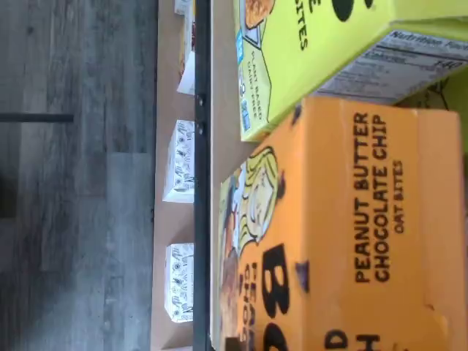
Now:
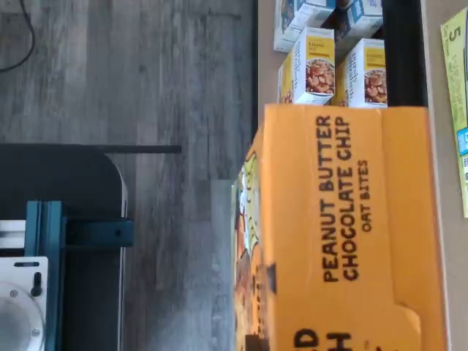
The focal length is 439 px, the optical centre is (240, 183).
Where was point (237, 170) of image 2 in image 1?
[137, 142]
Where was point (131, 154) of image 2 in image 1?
[15, 123]
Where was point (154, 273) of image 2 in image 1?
[39, 253]
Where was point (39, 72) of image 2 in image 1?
out of view
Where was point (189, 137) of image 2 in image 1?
[83, 105]
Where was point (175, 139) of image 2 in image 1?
[67, 107]
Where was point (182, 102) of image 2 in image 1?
[76, 67]
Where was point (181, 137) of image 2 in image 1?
[74, 105]
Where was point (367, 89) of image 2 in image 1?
hidden
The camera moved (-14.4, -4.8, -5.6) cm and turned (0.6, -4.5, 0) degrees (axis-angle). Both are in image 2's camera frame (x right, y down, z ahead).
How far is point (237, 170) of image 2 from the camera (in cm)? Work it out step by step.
Same point in image 1: (137, 142)
Lens distortion: small
Corrected for the turn = (137, 142) rotated by (-0.6, 4.5, 0) degrees = (173, 147)
Parallax in x = 173 - 237 = -64 px
Pixels from centre = 173 - 240 = -67 px
Depth = (focal length * move right - pixels from centre * move ahead) / parallax = (439 * (-14.4) - (-67) * (-5.6)) / (-64) = (-6321.6 - 375.2) / (-64) = -6696.8 / (-64) = 104.6 cm
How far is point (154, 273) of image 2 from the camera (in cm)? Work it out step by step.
Same point in image 1: (39, 253)
Lens distortion: small
Corrected for the turn = (39, 253) rotated by (-0.6, 4.5, 0) degrees = (79, 255)
Parallax in x = 79 - 154 = -75 px
Pixels from centre = 79 - 240 = -161 px
Depth = (focal length * move right - pixels from centre * move ahead) / parallax = (439 * (-14.4) - (-161) * (-5.6)) / (-75) = (-6321.6 - 901.6) / (-75) = -7223.2 / (-75) = 96.3 cm
